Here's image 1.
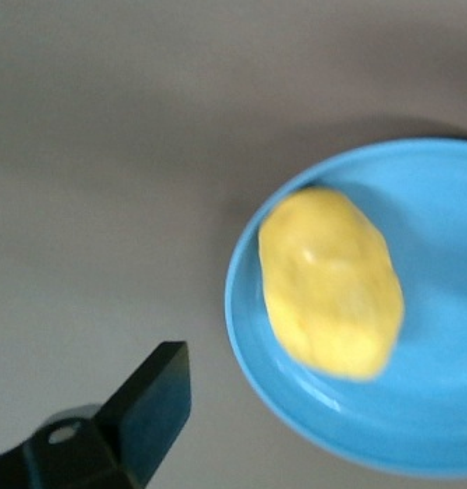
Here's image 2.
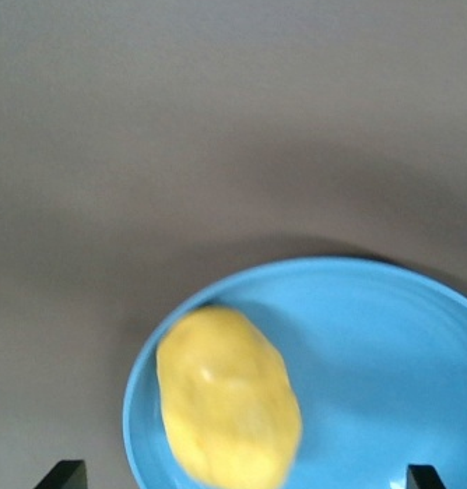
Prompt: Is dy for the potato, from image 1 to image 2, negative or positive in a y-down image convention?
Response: positive

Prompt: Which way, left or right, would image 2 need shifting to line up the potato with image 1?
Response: right

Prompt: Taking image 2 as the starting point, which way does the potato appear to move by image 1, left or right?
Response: right

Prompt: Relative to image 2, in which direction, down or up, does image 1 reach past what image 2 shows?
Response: down

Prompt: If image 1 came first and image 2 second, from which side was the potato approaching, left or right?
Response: right

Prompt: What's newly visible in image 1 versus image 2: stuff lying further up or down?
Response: down

